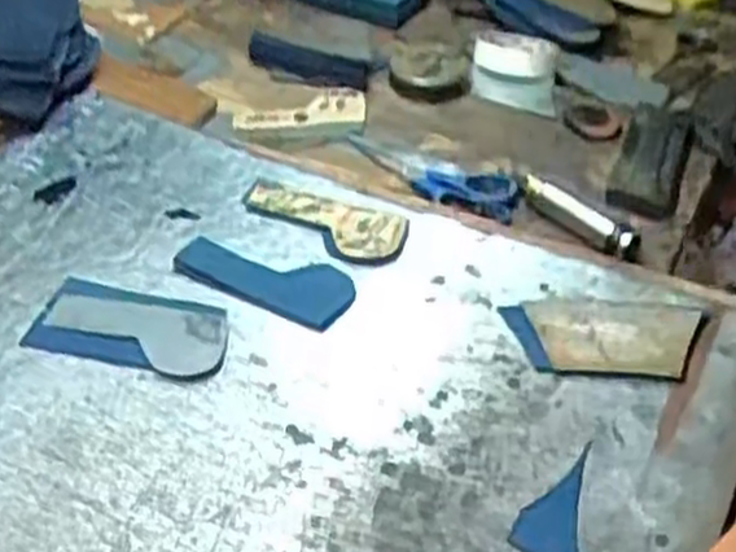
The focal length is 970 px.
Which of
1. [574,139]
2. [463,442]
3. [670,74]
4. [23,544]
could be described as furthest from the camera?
[670,74]

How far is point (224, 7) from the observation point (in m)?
1.032

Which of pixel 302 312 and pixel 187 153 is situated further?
pixel 187 153

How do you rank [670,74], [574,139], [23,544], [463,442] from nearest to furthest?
[23,544], [463,442], [574,139], [670,74]

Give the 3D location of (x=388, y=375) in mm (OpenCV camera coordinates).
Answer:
(13, 66, 644)

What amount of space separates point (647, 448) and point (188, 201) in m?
0.396

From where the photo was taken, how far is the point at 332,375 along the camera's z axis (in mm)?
649

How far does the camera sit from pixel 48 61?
0.824 meters

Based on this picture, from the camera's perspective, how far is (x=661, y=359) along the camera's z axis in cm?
64.2

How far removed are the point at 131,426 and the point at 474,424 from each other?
0.215 m

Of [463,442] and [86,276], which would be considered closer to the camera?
[463,442]

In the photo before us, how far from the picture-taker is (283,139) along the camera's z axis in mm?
873

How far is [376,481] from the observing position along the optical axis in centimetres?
58.0

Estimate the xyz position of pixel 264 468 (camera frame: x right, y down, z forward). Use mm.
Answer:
(-62, 117, 587)

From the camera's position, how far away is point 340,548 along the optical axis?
1.799 ft

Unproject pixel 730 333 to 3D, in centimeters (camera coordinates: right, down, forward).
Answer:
(24.3, 3.9, 65.8)

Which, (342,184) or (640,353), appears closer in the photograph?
(640,353)

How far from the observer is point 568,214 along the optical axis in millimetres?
778

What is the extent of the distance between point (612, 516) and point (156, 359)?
30.3cm

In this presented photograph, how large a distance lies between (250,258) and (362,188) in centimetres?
13.5

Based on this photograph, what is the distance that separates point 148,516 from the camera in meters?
0.556

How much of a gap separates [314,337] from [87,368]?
0.153m

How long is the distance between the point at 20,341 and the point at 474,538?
326 mm
